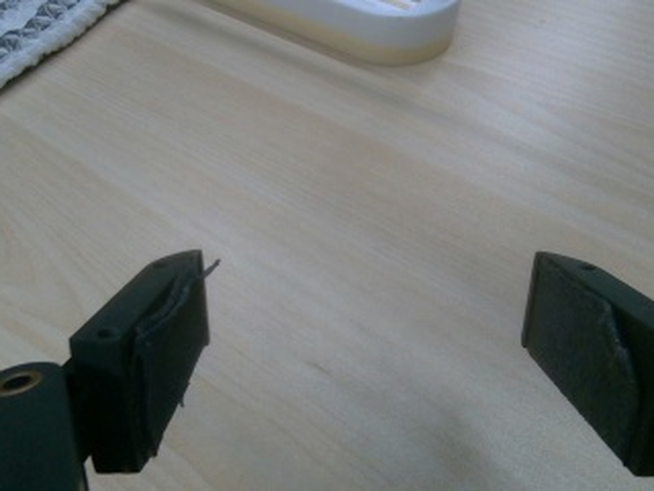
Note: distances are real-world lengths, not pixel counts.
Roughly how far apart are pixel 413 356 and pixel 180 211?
103 mm

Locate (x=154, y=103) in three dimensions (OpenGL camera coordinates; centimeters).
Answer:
(-8.1, 6.7, -20.8)

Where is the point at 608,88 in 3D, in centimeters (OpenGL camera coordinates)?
(12.4, 6.9, -19.5)

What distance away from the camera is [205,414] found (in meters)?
0.132

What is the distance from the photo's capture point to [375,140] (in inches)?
7.36

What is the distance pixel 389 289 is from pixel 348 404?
4.0 centimetres

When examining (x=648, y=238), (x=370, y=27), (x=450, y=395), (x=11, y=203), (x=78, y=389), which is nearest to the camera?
(x=78, y=389)

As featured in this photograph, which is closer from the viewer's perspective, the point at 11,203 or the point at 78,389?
the point at 78,389

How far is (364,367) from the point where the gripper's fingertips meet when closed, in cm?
3.9

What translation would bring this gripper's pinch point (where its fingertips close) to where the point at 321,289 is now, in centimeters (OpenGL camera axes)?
(-1.0, -0.8, -3.9)

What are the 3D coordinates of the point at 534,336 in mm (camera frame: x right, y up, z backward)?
(46, -20, -98)

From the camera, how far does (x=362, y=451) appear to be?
0.407 ft

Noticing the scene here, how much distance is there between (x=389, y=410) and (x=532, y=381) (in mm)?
43

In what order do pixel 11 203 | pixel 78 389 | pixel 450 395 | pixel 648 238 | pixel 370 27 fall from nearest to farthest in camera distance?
1. pixel 78 389
2. pixel 450 395
3. pixel 648 238
4. pixel 11 203
5. pixel 370 27

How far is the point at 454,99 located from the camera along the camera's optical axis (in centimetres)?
19.7

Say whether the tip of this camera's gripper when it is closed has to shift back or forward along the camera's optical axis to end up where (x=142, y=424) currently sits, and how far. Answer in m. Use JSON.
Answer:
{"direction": "back", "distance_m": 0.045}

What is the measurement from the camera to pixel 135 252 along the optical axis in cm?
16.4

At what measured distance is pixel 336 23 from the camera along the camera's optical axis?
22.4 cm

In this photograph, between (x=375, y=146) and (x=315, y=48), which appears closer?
(x=375, y=146)

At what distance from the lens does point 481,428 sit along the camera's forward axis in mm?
125

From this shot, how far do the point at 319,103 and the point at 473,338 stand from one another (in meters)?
0.123

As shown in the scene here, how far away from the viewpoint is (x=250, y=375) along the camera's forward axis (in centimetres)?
13.7

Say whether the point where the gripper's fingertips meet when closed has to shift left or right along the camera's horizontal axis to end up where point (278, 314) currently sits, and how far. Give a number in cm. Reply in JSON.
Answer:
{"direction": "left", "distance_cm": 2.4}

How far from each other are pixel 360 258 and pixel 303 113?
79 mm

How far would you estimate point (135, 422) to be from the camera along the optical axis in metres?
0.067

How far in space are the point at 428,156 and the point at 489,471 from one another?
115 millimetres
